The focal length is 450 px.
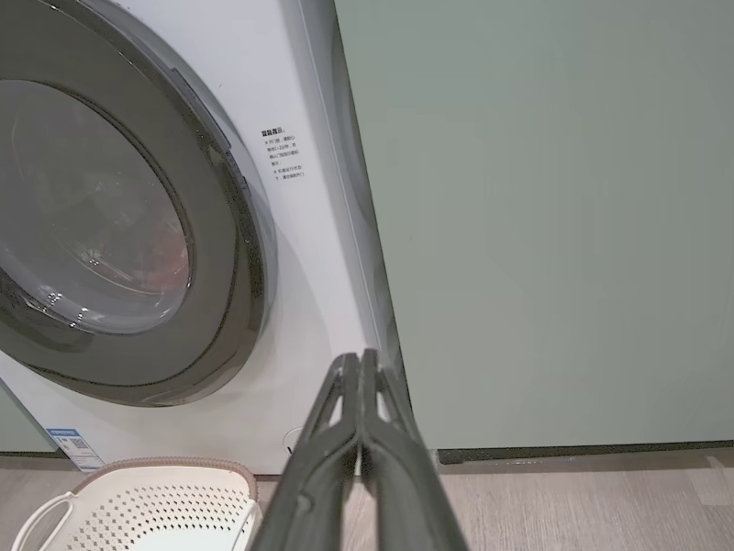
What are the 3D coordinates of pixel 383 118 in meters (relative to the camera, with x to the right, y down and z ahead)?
(0.014, -0.138, 0.400)

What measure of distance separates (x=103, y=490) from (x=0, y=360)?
0.254 m

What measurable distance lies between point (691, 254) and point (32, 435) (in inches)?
39.79

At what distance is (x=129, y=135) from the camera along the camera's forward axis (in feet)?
1.361

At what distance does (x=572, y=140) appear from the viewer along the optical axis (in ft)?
1.296

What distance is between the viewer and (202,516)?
2.092 feet

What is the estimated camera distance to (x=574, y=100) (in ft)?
1.244

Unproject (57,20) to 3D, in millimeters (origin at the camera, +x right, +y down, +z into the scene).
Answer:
(-256, -211, 361)

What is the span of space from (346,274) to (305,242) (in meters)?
0.056

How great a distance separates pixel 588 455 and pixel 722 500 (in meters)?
0.168

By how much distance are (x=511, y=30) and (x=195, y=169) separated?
29.2cm

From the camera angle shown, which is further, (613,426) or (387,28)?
(613,426)

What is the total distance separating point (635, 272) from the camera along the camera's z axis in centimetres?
45.3

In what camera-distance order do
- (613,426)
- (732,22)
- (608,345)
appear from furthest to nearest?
(613,426) > (608,345) > (732,22)

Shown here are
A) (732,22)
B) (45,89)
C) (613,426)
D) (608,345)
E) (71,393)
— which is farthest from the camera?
(71,393)

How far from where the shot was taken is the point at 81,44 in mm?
369

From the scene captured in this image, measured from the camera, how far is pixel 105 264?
0.551m

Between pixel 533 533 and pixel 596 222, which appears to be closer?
pixel 596 222

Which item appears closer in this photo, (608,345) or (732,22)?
(732,22)

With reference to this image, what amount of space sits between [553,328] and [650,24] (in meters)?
0.293

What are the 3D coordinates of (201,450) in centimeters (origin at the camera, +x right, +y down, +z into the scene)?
(-26.2, 27.8, 68.9)

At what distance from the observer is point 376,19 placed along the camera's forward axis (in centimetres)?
36.2

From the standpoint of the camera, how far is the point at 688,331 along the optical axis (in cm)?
48.4
